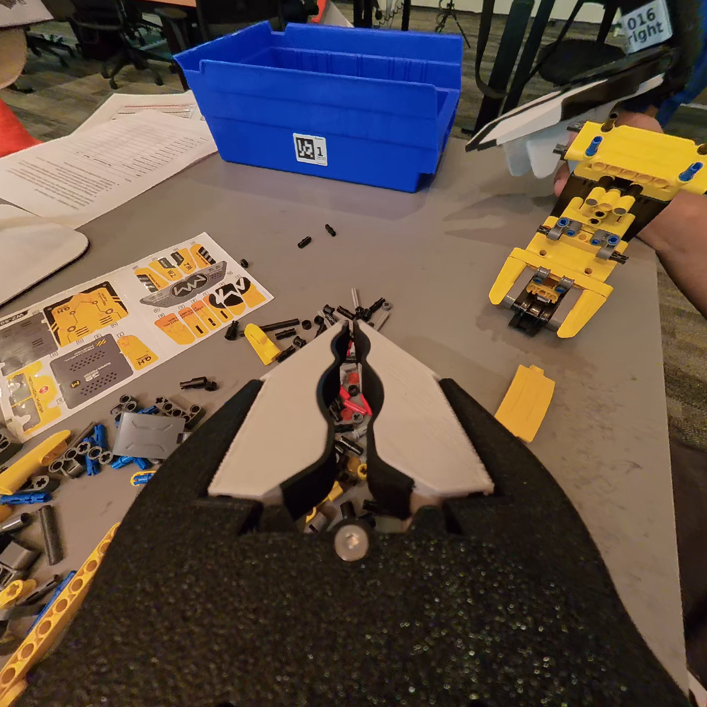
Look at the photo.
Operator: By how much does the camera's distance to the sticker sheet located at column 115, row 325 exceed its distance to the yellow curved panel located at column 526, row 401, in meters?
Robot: 0.050 m.
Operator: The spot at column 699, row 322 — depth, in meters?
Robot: 1.225 m.
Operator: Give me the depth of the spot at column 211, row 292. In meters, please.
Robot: 0.261 m.
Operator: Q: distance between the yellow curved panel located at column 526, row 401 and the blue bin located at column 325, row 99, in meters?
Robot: 0.339 m.
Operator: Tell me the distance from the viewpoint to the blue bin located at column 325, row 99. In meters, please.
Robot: 0.301 m.
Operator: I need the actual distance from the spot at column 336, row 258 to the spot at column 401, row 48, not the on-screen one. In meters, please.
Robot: 0.347 m.
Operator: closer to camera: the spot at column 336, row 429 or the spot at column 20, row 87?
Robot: The spot at column 336, row 429.
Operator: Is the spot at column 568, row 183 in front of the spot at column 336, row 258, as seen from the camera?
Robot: Yep.
